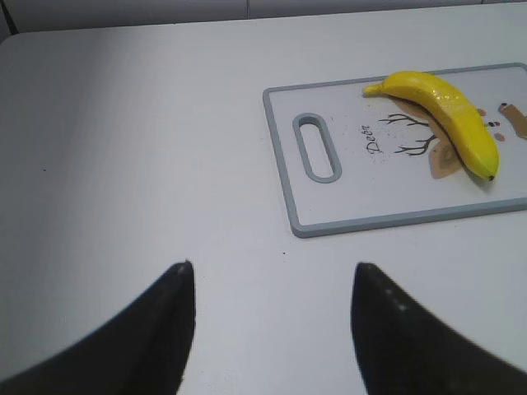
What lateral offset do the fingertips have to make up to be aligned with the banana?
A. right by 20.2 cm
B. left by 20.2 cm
A.
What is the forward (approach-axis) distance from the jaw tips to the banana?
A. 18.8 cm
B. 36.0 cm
B.
